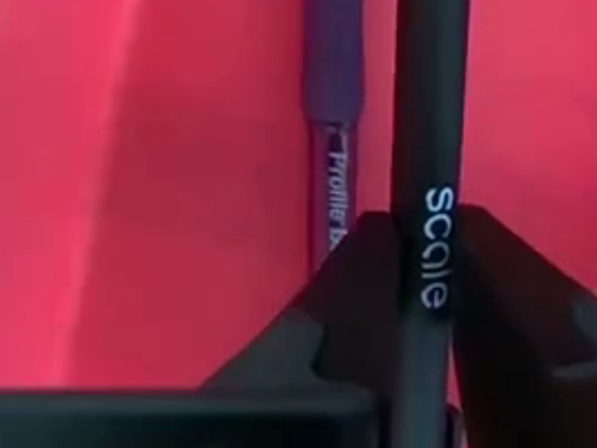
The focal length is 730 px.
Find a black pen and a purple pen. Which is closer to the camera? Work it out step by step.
Black pen: pixel (437, 7), depth ~ 9.9 cm
Purple pen: pixel (333, 52), depth ~ 14.2 cm
Comparison: 9.9 < 14.2
Closer to the camera: black pen
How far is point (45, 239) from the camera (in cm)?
14.2
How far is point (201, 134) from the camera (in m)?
0.15
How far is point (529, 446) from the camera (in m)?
0.07
